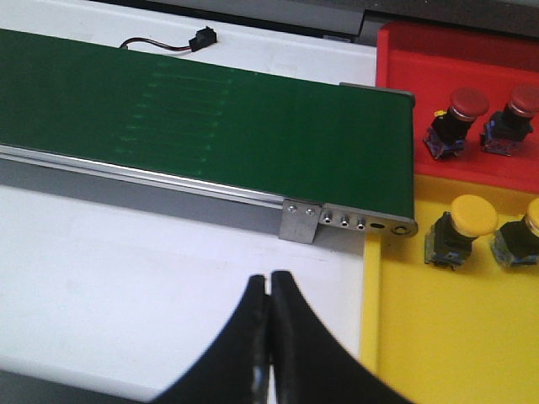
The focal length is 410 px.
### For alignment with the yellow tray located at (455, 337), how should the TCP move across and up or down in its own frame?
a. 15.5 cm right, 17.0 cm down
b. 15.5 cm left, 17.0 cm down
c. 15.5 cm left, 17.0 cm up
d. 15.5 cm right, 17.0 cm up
a. 15.5 cm right, 17.0 cm down

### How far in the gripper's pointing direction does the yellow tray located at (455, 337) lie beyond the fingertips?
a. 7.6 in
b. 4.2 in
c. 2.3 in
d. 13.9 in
a. 7.6 in

